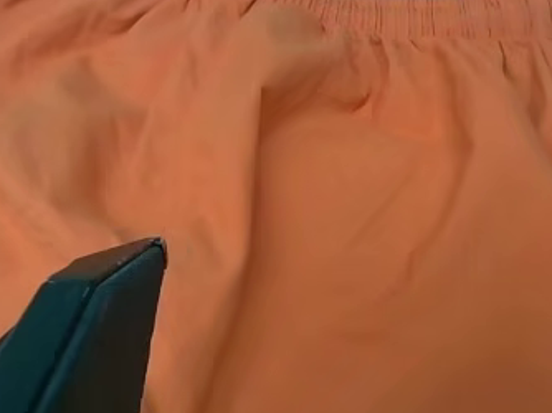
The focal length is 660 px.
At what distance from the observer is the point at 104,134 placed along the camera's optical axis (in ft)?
0.74

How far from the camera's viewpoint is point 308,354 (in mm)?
190

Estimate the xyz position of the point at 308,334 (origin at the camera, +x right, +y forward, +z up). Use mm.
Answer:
(10, 193, -39)

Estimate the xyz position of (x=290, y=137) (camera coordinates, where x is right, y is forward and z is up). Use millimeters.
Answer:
(5, 228, 24)

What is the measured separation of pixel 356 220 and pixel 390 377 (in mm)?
53

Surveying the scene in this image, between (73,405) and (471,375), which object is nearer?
(73,405)

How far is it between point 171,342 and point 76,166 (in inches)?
2.69

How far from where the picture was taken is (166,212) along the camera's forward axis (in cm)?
20.8

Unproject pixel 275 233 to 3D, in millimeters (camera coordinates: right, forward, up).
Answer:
(0, 209, -9)

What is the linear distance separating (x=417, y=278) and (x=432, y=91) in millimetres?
78

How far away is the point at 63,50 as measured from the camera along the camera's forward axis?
26.1 centimetres

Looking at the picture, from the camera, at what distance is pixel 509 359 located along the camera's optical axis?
18.2 cm

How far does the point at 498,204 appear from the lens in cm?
20.7

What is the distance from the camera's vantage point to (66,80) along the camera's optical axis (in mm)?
243

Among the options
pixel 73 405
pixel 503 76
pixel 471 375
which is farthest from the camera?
pixel 503 76

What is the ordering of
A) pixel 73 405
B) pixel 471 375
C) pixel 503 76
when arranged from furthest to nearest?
pixel 503 76, pixel 471 375, pixel 73 405

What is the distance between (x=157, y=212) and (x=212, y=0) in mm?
108

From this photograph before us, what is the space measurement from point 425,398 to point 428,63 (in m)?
0.13

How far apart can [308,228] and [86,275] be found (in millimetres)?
131

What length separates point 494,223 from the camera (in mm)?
203

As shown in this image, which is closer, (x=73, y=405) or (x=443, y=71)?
(x=73, y=405)

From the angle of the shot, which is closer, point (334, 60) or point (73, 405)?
point (73, 405)

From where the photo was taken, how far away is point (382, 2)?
0.905 ft
